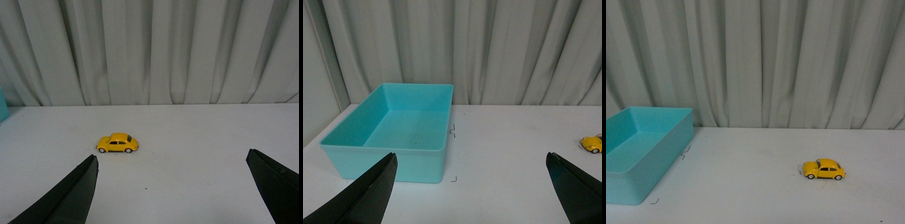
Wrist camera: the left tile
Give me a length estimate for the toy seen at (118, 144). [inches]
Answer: 3.9 inches
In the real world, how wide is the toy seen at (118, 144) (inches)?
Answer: 1.8 inches
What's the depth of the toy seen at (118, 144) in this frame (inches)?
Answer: 17.8 inches
